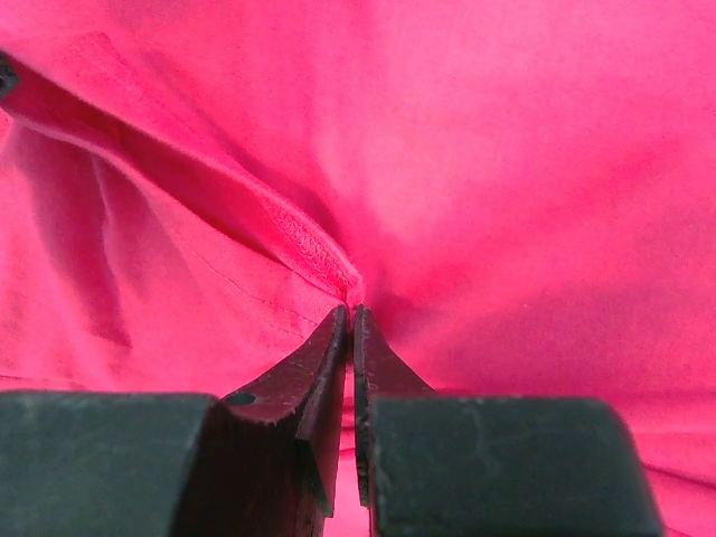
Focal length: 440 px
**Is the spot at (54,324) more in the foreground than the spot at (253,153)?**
no

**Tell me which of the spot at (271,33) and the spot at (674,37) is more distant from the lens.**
spot at (271,33)

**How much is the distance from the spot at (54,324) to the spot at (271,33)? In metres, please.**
0.158

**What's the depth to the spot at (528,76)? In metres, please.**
0.137

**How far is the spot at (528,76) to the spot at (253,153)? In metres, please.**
0.097

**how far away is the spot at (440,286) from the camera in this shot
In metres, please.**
0.158

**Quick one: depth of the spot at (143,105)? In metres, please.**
0.152

